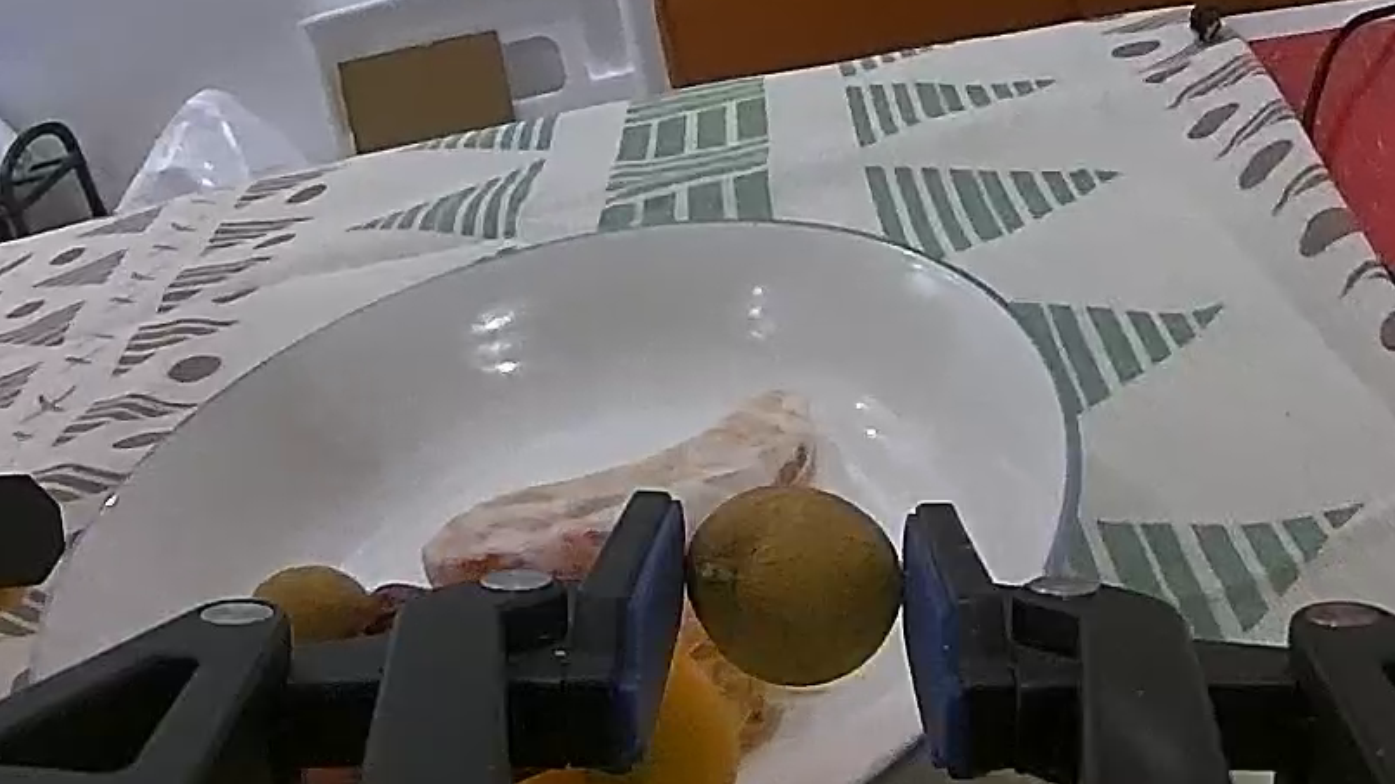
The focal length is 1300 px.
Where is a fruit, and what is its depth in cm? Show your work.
Pixel: (788, 570)
Endpoints: (793, 487), (793, 686)
Apparent span = 686 − 487 = 199 px
Actual span ≈ 2.1 cm
Depth = focal length × actual span ÷ apparent span = 1300 × 2.1 ÷ 199 = 13.7 cm
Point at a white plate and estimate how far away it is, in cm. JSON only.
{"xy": [528, 367], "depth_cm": 31.6}
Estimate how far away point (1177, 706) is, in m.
0.077
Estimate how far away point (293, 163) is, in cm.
174.5
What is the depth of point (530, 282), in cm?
32.4
